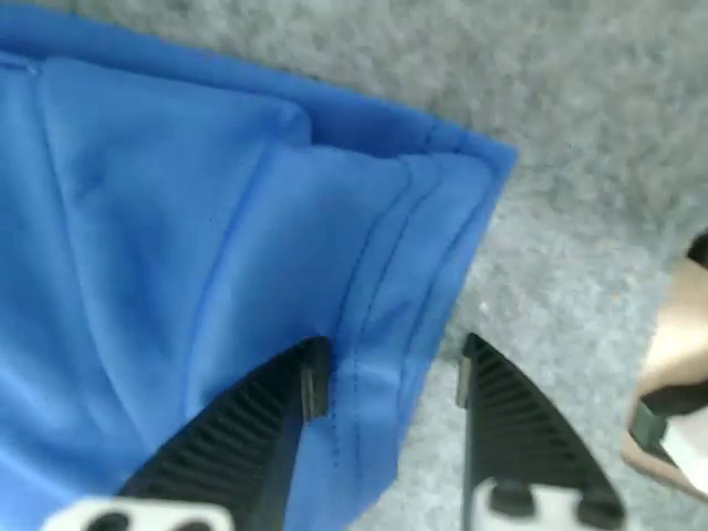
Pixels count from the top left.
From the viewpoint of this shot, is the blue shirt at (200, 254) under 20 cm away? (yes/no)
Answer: Yes.
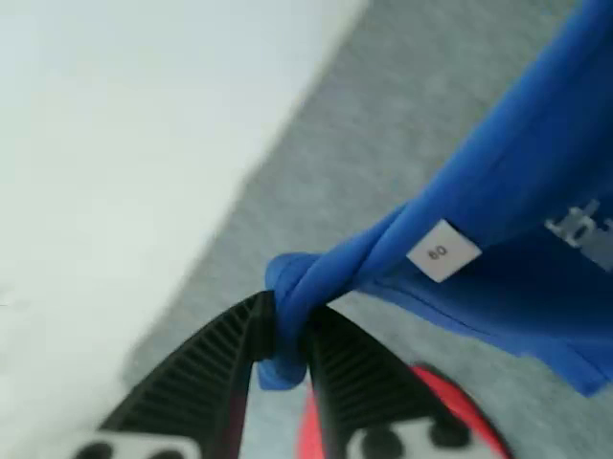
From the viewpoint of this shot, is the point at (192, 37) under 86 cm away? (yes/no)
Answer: Yes.
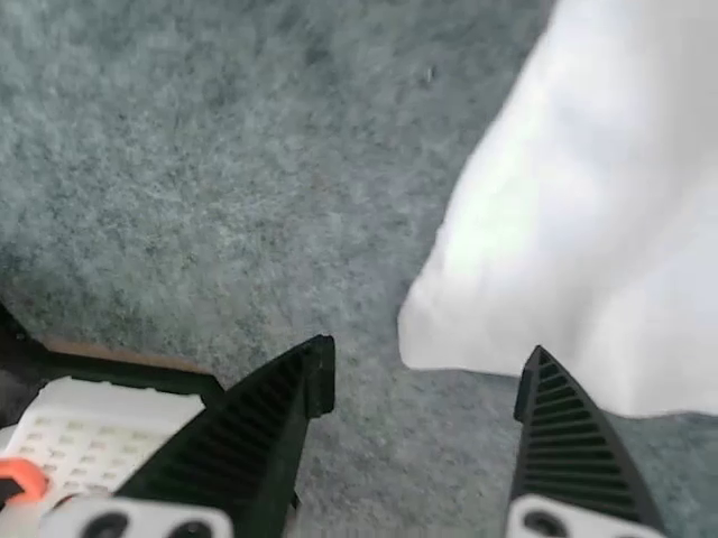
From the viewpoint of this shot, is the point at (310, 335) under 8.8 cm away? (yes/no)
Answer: No.
